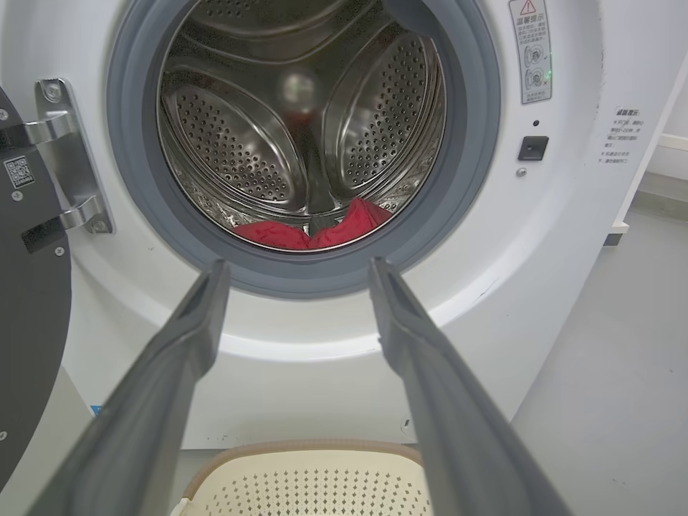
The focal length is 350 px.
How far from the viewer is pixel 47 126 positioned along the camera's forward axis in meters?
0.249

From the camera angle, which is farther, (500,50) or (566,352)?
(566,352)

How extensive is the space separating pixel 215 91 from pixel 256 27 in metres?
0.131

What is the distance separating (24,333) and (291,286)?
244mm

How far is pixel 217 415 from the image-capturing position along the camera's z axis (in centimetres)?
48.6

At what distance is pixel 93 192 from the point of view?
307 millimetres

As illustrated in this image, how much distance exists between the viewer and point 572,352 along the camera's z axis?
78.5 centimetres

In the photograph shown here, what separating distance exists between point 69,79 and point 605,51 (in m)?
0.423

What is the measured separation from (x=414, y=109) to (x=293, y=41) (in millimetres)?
257

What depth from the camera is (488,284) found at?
0.403 metres

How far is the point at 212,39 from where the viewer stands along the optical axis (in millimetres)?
555

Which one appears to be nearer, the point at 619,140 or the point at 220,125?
the point at 619,140

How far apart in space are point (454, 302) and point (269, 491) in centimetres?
33.8

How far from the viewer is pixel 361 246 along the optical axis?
1.473 ft

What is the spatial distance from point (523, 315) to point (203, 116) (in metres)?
0.620

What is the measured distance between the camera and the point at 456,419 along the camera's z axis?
0.208 ft

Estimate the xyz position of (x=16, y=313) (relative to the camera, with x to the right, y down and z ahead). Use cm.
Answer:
(-25.3, 4.4, 24.6)

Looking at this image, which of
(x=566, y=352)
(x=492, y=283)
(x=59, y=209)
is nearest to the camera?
(x=59, y=209)

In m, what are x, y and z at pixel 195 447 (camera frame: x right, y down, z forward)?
(-0.229, 0.293, 0.530)

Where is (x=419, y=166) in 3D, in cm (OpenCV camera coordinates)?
(14.1, -17.3, 68.5)

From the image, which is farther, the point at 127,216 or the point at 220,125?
the point at 220,125

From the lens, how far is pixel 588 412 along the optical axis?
66.8cm

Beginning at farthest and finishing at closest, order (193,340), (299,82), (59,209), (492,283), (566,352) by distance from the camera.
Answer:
(566,352) → (299,82) → (492,283) → (59,209) → (193,340)
